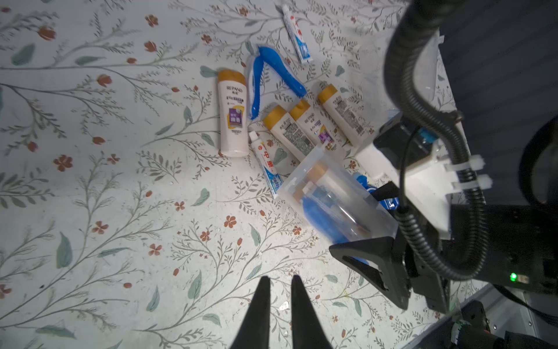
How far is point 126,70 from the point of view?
256 millimetres

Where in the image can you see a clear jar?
(332,199)

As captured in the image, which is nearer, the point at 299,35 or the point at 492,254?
the point at 492,254

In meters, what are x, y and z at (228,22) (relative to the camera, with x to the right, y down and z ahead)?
(-0.081, -0.235, 0.323)

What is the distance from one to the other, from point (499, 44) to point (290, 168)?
634mm

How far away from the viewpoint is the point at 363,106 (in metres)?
0.404

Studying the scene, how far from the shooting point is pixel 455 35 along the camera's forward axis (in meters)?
0.563

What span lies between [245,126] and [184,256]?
17.9cm

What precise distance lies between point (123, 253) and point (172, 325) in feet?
0.323

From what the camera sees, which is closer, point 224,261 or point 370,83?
point 224,261

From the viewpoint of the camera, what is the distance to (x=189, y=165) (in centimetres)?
26.6

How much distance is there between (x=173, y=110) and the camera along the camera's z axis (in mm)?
269

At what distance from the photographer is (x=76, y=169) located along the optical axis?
22.1 centimetres

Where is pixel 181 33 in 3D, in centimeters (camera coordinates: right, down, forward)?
(-14.4, -19.7, 29.1)

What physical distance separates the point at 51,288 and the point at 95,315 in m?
0.050

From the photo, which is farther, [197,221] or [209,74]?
[209,74]

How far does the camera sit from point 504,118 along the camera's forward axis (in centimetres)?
49.5

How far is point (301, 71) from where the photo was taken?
0.361m
